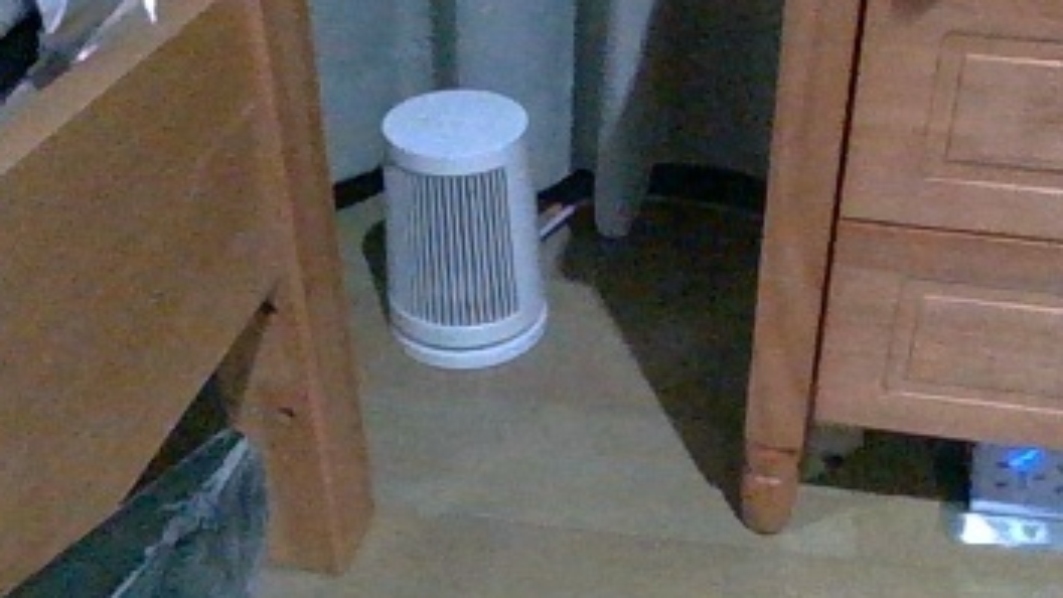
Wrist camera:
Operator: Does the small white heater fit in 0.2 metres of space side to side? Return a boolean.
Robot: True
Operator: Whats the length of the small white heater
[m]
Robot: 0.213
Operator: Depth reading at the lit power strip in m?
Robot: 0.781
